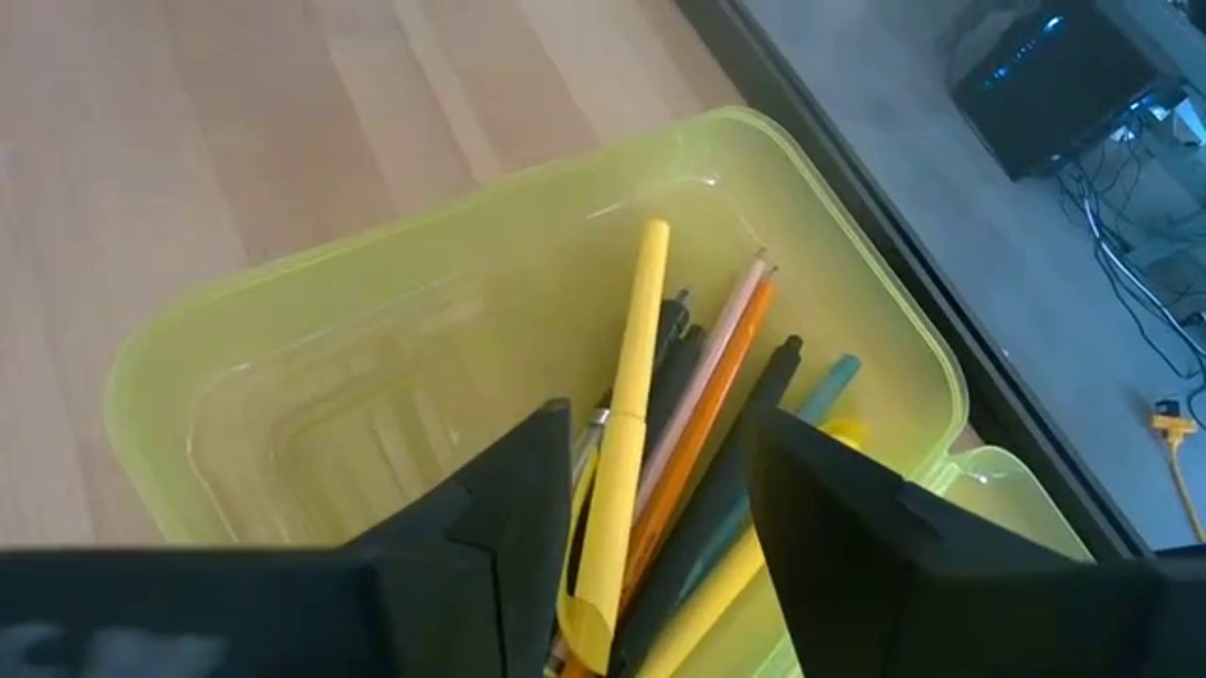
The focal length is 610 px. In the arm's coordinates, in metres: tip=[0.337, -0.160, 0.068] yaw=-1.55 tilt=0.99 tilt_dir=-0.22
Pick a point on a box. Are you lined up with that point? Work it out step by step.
Box: at (377, 377)
Spot straight below the gripper: (546, 545)
Offset right in the picture ≈ -0.052 m
Offset up in the picture ≈ 0.041 m
Picture right, in the arm's axes = (cos(yaw), sin(yaw)) = (cos(-1.55), sin(-1.55)) = (0.021, -1.000)
Picture up, in the arm's axes = (-sin(yaw), cos(yaw)) = (1.000, 0.021)
Move = offset right × picture right + offset up × picture up = -0.052 × (0.021, -1.000) + 0.041 × (1.000, 0.021) = (0.040, 0.053) m
Target = tip + move = (0.337, -0.160) + (0.040, 0.053) = (0.377, -0.107) m
Distance to move = √(0.040² + 0.053²) = 0.066 m
Lined up (within 0.02 m)? 0.066 ≥ 0.02, so no
